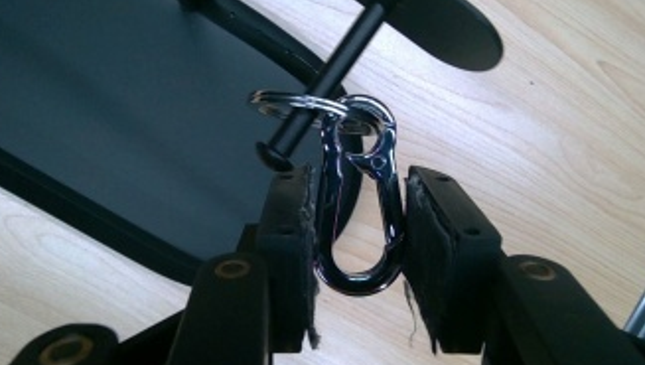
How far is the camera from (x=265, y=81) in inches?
10.65

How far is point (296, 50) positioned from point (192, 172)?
10.1 cm

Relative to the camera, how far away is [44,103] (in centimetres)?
25.8

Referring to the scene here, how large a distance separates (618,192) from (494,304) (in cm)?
29.9

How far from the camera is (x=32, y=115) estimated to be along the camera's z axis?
257mm

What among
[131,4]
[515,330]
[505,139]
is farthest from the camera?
[505,139]

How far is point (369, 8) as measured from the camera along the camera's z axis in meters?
0.089

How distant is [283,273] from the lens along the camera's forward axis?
0.251 feet

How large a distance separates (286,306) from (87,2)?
25.8cm

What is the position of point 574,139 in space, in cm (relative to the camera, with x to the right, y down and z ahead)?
(17.9, -3.1, 30.1)

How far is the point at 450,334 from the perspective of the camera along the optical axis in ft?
0.260

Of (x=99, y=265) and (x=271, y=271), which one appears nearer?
(x=271, y=271)

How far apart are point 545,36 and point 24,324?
389 mm

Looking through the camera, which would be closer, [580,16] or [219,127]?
[219,127]

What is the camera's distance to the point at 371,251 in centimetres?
28.6

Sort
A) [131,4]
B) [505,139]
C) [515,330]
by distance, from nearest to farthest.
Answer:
1. [515,330]
2. [131,4]
3. [505,139]

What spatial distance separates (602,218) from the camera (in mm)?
307

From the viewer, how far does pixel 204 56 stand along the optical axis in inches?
10.47

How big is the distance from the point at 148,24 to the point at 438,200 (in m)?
0.239

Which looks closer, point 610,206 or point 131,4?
point 131,4

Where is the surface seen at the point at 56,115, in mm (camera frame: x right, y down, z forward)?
(-161, -41, 259)

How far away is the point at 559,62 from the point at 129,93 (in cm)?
28.7

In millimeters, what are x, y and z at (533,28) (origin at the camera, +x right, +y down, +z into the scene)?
(146, -106, 294)
